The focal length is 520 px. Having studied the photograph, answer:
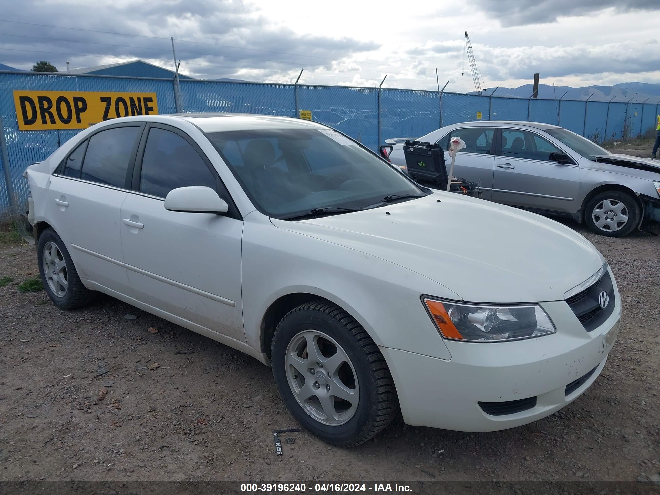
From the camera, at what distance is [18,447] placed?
8.98ft

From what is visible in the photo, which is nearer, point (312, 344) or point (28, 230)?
point (312, 344)

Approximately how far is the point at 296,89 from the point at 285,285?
971 cm

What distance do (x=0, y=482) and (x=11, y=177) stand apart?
686 centimetres

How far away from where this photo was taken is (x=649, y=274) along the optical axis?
5500 mm

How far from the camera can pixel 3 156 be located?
26.0 feet

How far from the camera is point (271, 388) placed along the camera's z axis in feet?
10.8

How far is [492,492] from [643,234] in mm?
6454

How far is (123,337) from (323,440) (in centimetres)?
214

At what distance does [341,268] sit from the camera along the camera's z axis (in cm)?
248

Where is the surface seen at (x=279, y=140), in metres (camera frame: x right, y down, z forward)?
(-0.34, -0.72, 3.51)

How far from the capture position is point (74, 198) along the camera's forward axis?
4051 millimetres

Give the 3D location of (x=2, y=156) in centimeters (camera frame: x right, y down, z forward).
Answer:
(-497, -138, 793)

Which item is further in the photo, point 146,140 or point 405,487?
point 146,140

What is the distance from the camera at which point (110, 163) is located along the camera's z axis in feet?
12.9

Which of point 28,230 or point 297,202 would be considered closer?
point 297,202

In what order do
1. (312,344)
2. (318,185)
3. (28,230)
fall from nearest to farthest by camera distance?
1. (312,344)
2. (318,185)
3. (28,230)

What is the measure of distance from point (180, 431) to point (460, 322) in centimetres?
166

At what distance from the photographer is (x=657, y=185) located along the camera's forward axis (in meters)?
6.97

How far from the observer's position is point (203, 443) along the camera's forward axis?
2.75 meters

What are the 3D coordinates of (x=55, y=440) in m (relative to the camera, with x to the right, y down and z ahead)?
(-1.47, 1.03, 2.79)

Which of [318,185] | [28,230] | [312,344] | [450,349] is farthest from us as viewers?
[28,230]

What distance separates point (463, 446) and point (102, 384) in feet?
7.47
